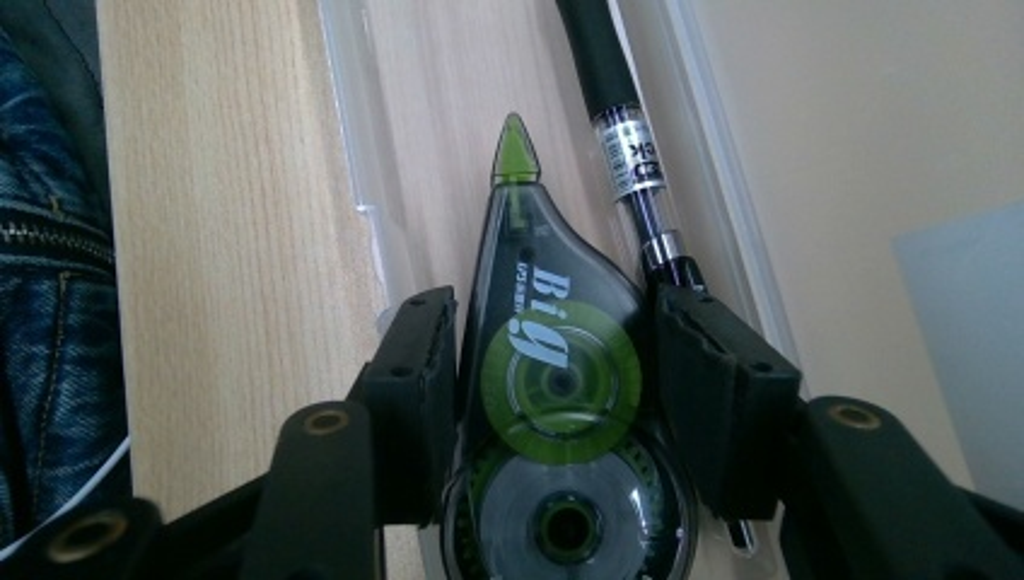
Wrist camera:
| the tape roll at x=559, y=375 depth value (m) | 0.08 |
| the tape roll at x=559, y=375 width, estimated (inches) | 1 |
